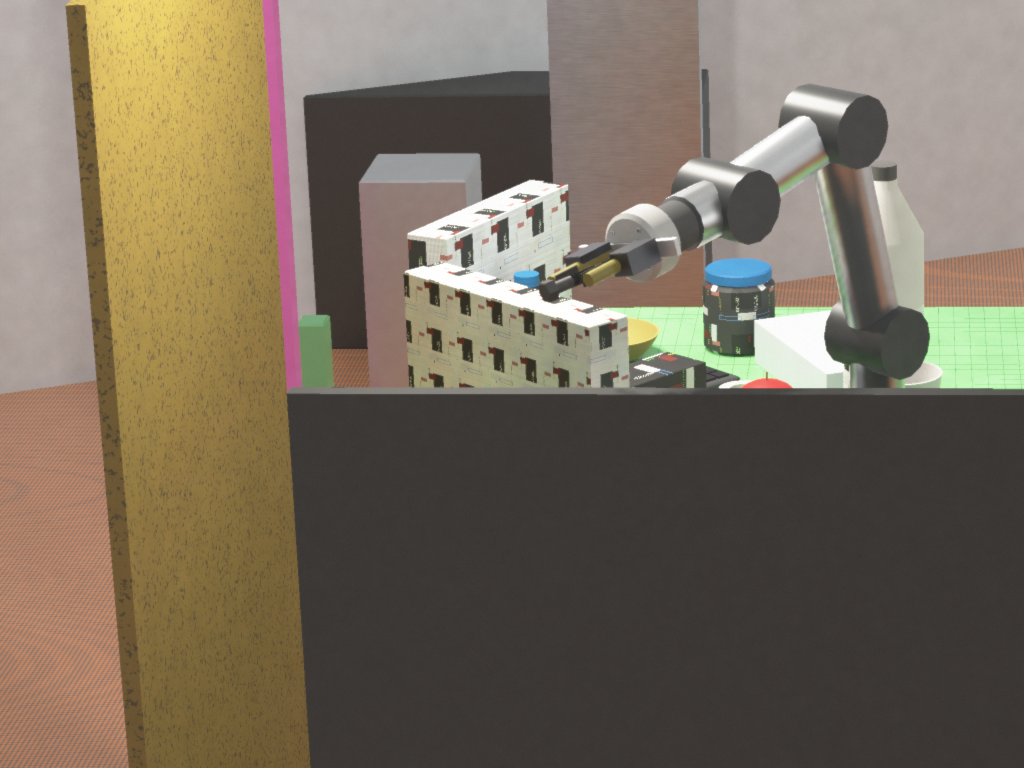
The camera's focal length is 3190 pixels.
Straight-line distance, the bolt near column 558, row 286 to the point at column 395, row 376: 2.53 m.
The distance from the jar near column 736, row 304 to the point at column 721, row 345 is 0.06 m.
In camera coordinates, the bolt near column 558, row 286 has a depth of 2.96 m.
